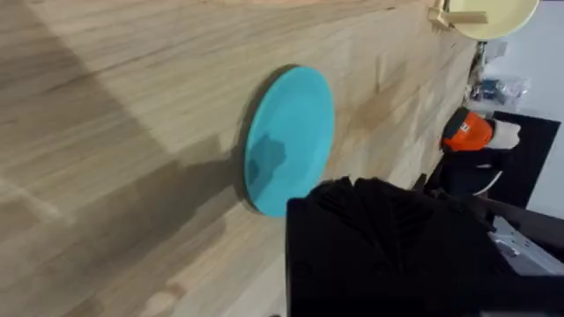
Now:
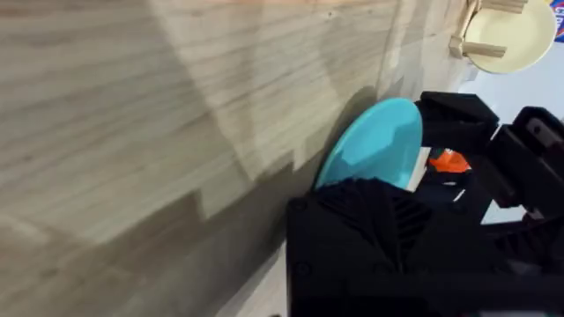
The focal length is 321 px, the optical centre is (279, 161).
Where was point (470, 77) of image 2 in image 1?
[497, 53]
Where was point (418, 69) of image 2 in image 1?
[378, 43]
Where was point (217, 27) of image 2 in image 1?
[62, 10]
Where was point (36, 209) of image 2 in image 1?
out of view
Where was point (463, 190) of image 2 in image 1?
[500, 172]
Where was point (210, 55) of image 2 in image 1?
[61, 33]
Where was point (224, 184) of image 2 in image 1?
[114, 142]
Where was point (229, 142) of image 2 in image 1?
[108, 105]
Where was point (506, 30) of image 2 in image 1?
out of view
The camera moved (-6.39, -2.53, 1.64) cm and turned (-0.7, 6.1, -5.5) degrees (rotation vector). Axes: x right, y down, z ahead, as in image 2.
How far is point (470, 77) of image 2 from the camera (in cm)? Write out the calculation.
Same point in image 1: (497, 53)
Lens distortion: small
Corrected for the turn = (497, 53) rotated by (0.7, -6.1, 5.5) degrees = (460, 74)
Shift in x = 460 - 470 = -10 px
Pixels from centre = 460 - 279 = 181 px
Depth = (focal length · move right - pixels from centre · move ahead) / shift = (321 · (-6.39) - 181 · 1.64) / (-10) = (-2051.19 - 296.84) / (-10) = -2348.03 / (-10) = 234.8 cm
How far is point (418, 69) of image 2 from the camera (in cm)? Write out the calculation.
Same point in image 1: (378, 43)
Lens distortion: small
Corrected for the turn = (378, 43) rotated by (0.7, -6.1, 5.5) degrees = (353, 50)
Shift in x = 353 - 418 = -65 px
Pixels from centre = 353 - 279 = 74 px
Depth = (focal length · move right - pixels from centre · move ahead) / shift = (321 · (-6.39) - 74 · 1.64) / (-65) = (-2051.19 - 121.36) / (-65) = -2172.55 / (-65) = 33.4 cm
